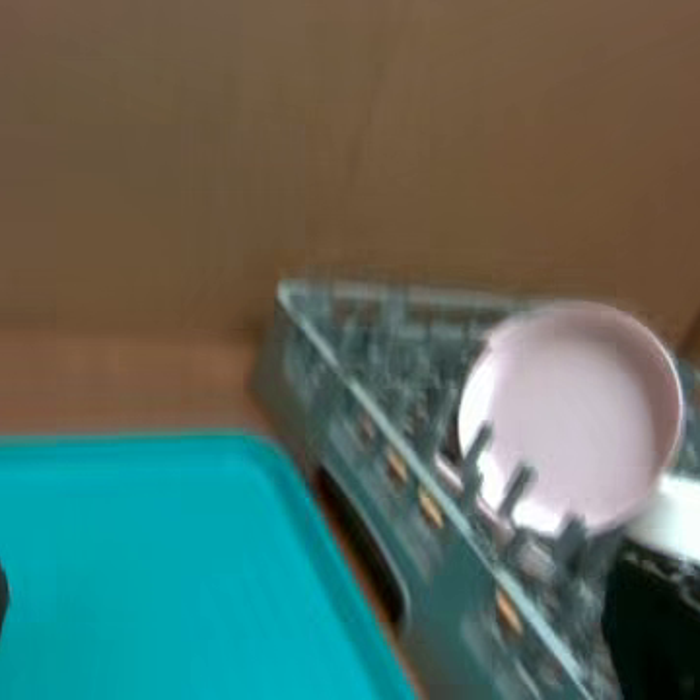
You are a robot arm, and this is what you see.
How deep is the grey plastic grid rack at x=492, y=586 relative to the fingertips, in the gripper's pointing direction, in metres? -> 0.195 m from the fingertips.
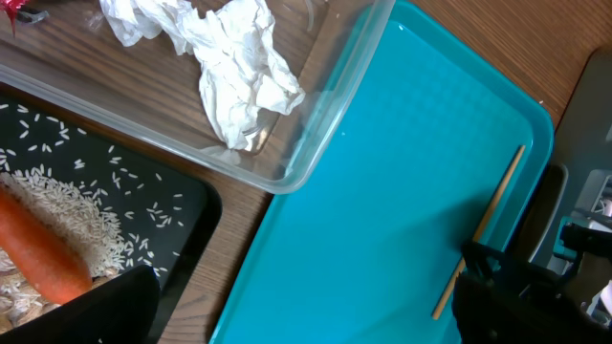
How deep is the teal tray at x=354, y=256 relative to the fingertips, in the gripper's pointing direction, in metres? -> 0.190 m from the fingertips.
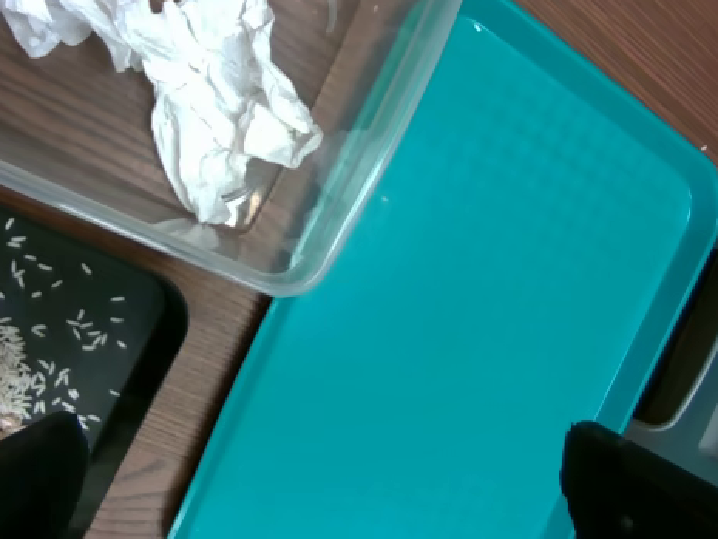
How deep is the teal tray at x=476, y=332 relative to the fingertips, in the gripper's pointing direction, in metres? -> 0.219 m from the fingertips.
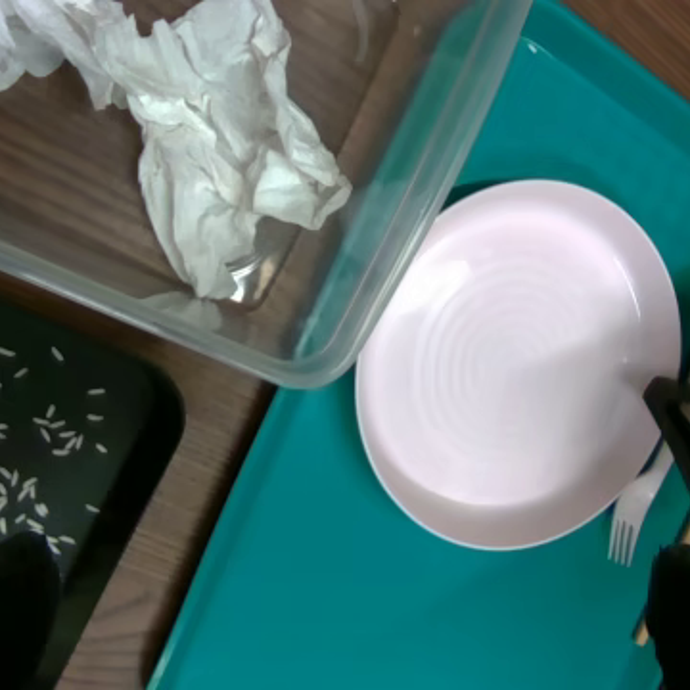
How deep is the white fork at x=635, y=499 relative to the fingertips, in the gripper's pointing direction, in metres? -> 0.217 m from the fingertips.
